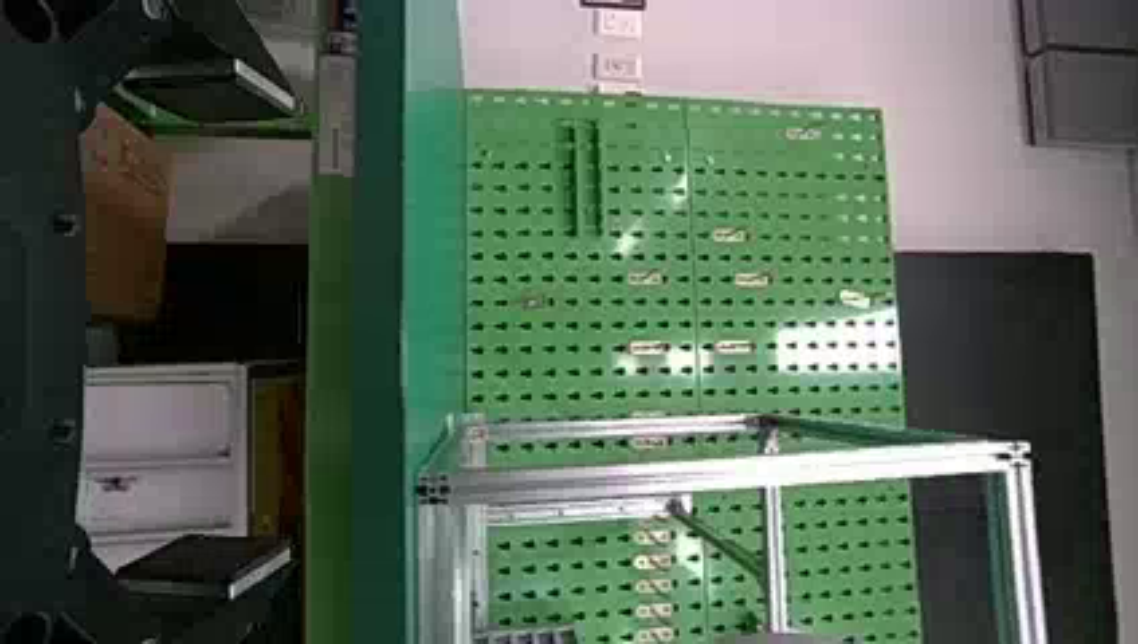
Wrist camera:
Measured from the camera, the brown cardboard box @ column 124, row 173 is 0.915 m away.
